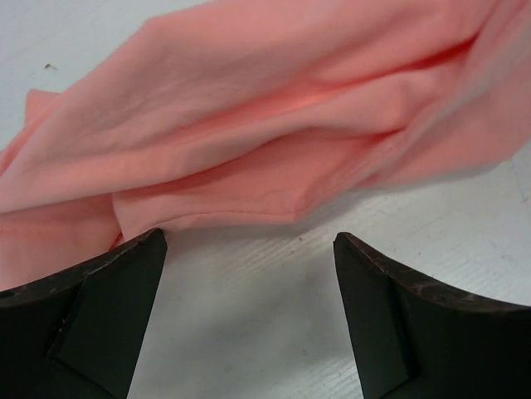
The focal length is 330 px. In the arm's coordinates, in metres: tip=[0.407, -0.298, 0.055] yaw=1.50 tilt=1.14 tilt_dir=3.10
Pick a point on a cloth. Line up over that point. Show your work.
Cloth: at (241, 111)
Where the gripper would land: (253, 247)
Error right in the image ≈ -0.001 m
Error up in the image ≈ 0.052 m
Image right, in the arm's axes = (cos(yaw), sin(yaw)) = (cos(1.50), sin(1.50)) = (0.071, 0.997)
Image up, in the arm's axes = (-sin(yaw), cos(yaw)) = (-0.997, 0.071)
Move = error right × image right + error up × image up = -0.001 × (0.071, 0.997) + 0.052 × (-0.997, 0.071) = (-0.052, 0.003) m
Goal = tip + move = (0.407, -0.298) + (-0.052, 0.003) = (0.355, -0.295) m
Distance to move = √((-0.052)² + 0.003²) = 0.052 m
Lined up before moving (within 0.02 m)? 0.052 ≥ 0.02, so no
